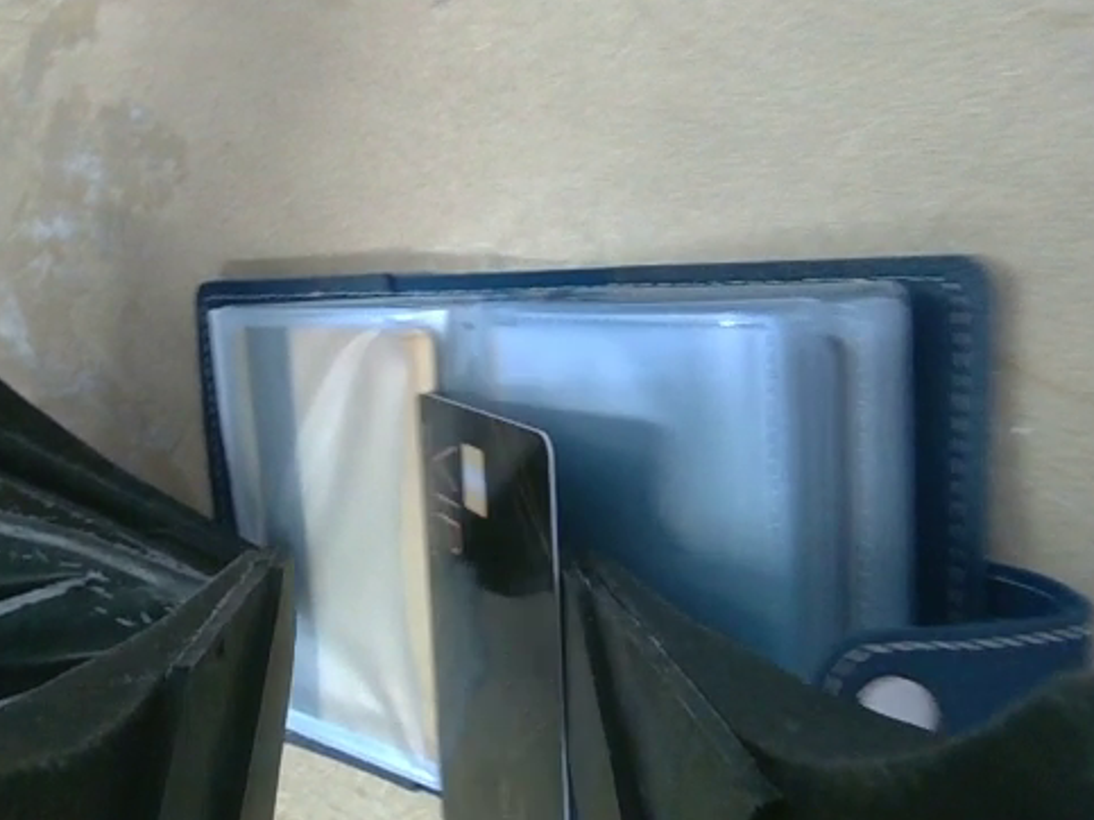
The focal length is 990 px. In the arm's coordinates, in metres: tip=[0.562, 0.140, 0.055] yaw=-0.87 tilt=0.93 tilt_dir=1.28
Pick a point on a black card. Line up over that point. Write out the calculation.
Black card: pixel (490, 456)
Going straight down, the gripper lands at: (489, 568)
Offset right in the image ≈ 0.001 m
Offset up in the image ≈ 0.019 m
Image right, in the arm's axes = (cos(yaw), sin(yaw)) = (cos(-0.87), sin(-0.87)) = (0.645, -0.764)
Image up, in the arm's axes = (-sin(yaw), cos(yaw)) = (0.764, 0.645)
Move = offset right * image right + offset up * image up = 0.001 * (0.645, -0.764) + 0.019 * (0.764, 0.645) = (0.015, 0.011) m
Goal = tip + move = (0.562, 0.140) + (0.015, 0.011) = (0.577, 0.151) m
Distance to move = sqrt(0.015^2 + 0.011^2) = 0.019 m
Lined up already (within 0.02 m)? 0.019 < 0.02, so yes
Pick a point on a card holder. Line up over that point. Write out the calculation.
Card holder: pixel (990, 637)
Going straight down, the gripper lands at: (489, 568)
Offset right in the image ≈ 0.072 m
Offset up in the image ≈ 0.000 m
Image right, in the arm's axes = (cos(yaw), sin(yaw)) = (cos(-0.87), sin(-0.87)) = (0.645, -0.764)
Image up, in the arm's axes = (-sin(yaw), cos(yaw)) = (0.764, 0.645)
Move = offset right * image right + offset up * image up = 0.072 * (0.645, -0.764) + 0.000 * (0.764, 0.645) = (0.046, -0.055) m
Goal = tip + move = (0.562, 0.140) + (0.046, -0.055) = (0.608, 0.085) m
Distance to move = sqrt(0.046^2 + (-0.055)^2) = 0.072 m
Lined up already (within 0.02 m)? 0.072 >= 0.02, so no
